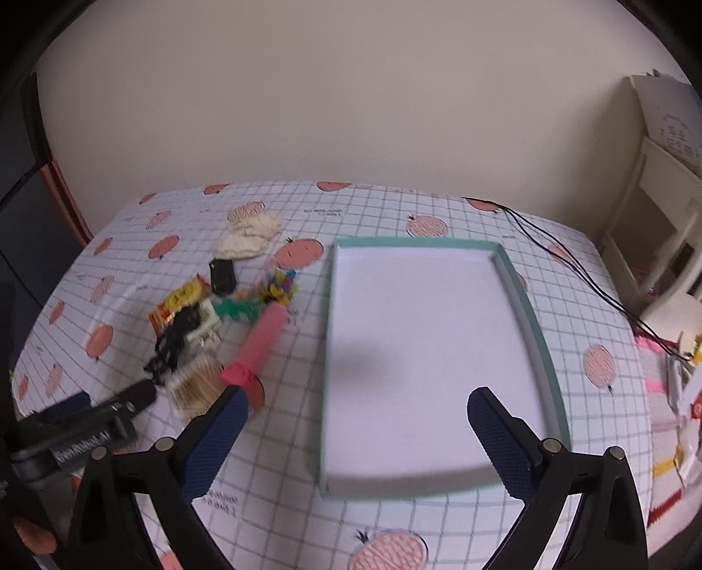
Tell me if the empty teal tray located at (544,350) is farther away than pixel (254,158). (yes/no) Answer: No.
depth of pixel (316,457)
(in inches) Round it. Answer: 8 inches.
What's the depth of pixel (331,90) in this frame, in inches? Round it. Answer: 15 inches.
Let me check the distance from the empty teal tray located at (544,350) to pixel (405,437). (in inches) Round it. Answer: 7 inches.
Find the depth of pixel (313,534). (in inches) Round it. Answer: 7 inches.
